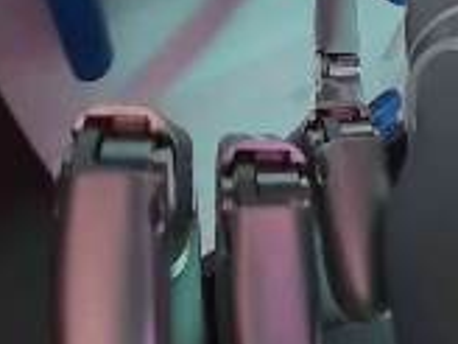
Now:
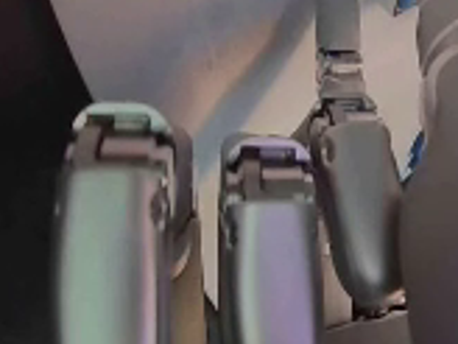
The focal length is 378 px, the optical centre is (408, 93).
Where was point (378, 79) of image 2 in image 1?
[297, 50]
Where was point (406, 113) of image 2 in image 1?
hidden
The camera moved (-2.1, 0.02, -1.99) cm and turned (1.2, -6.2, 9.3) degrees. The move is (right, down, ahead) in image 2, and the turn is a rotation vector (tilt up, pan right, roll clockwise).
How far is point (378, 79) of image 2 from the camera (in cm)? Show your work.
In image 1: (297, 50)
Lens distortion: too large to triangulate
Depth ≈ 21.5 cm
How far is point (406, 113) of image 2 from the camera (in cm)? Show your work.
In image 1: hidden, so can't triangulate
Depth ≈ 28.5 cm
